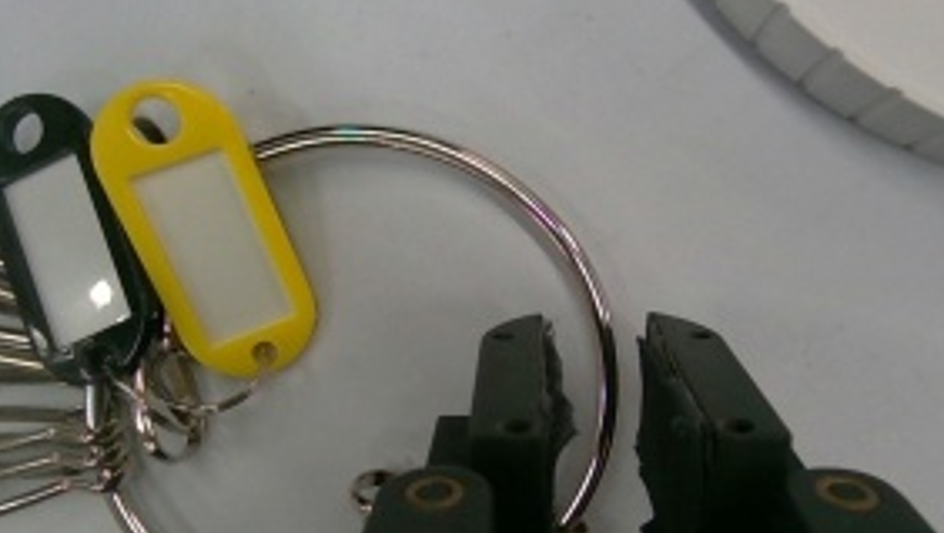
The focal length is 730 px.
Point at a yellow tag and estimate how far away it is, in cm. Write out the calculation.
Position in the image: (182, 186)
Endpoints: (136, 85), (276, 366)
Apparent span = sqrt((276 - 136)**2 + (366 - 85)**2) = 314 px
Actual span ~ 4.8 cm
Distance = focal length * actual span / apparent span = 730 * 4.8 / 314 = 11.2 cm
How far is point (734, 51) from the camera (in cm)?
12.0
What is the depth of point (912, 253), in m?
0.120
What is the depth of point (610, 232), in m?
0.122
